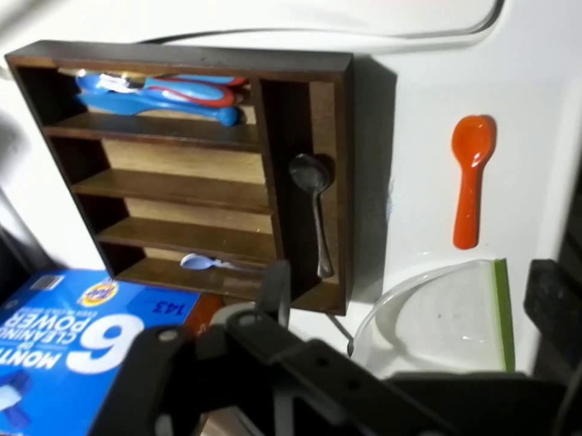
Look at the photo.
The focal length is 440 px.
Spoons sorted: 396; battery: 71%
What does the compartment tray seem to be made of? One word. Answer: Wood
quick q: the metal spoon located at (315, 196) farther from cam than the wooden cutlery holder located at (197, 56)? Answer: Yes.
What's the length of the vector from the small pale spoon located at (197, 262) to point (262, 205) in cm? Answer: They're about 17.0 centimetres apart.
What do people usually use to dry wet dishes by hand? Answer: A dish towel
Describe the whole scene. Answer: A dark wooden tray with several compartments sits on a white surface, holding colorful utensils and a couple of other spoons. An orange spoon lies to its right, near a clear container with a green edge. A blue box with printed text is at the lower left, and black gripper parts show along the bottom.
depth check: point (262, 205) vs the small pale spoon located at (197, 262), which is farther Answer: Looks like the small pale spoon located at (197, 262).
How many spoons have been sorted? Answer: 396 spoons have been sorted.
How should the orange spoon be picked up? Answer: Gently, by its handle
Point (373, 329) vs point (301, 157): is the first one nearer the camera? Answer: No.
